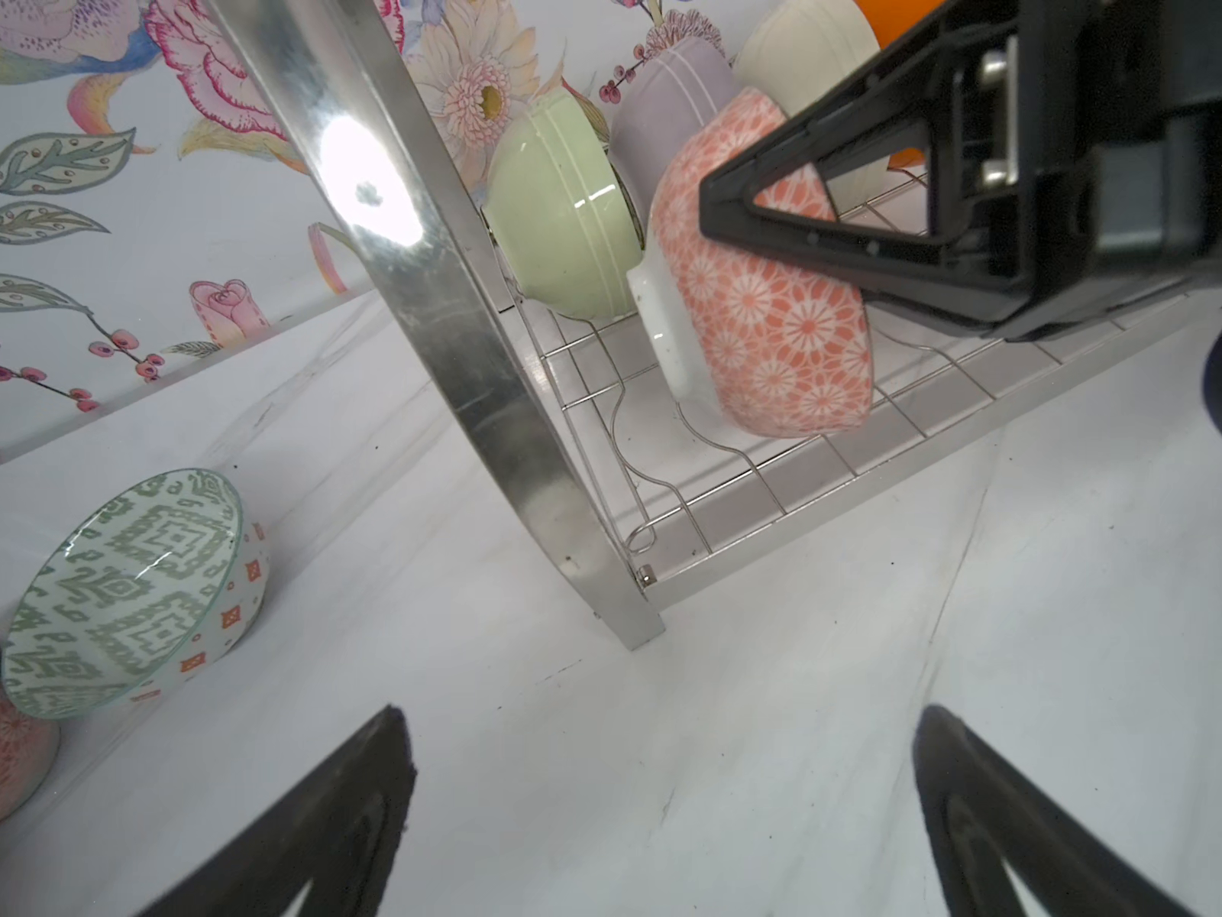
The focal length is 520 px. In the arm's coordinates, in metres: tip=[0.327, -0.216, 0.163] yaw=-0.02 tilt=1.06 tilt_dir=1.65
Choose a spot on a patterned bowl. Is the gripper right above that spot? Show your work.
Patterned bowl: at (143, 597)
Spot straight below the gripper: (718, 781)
Offset right in the image ≈ -0.324 m
Offset up in the image ≈ 0.089 m
Image right, in the arm's axes = (cos(yaw), sin(yaw)) = (cos(-0.02), sin(-0.02)) = (1.000, -0.020)
Image up, in the arm's axes = (-sin(yaw), cos(yaw)) = (0.020, 1.000)
Move = offset right * image right + offset up * image up = -0.324 * (1.000, -0.020) + 0.089 * (0.020, 1.000) = (-0.322, 0.095) m
Goal = tip + move = (0.327, -0.216) + (-0.322, 0.095) = (0.005, -0.121) m
Distance to move = sqrt((-0.322)^2 + 0.095^2) = 0.336 m
Lined up (within 0.02 m)? 0.336 >= 0.02, so no
